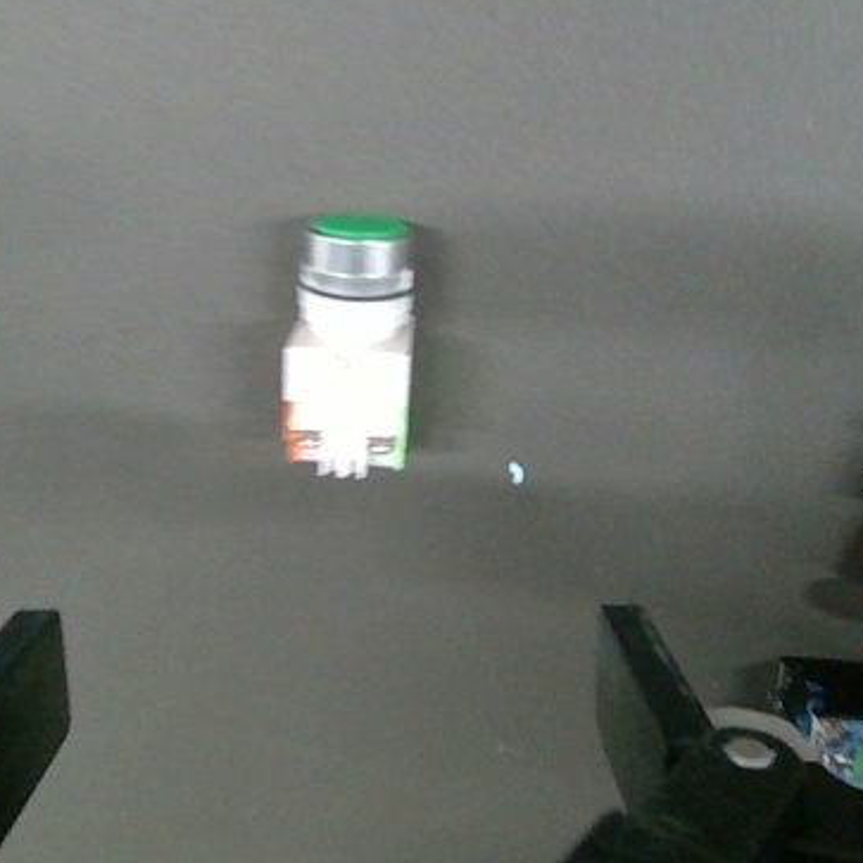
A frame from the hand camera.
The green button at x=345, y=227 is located 115 mm from the end effector's fingertips.
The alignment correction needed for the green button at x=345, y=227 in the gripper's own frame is 2 mm left and 80 mm up.
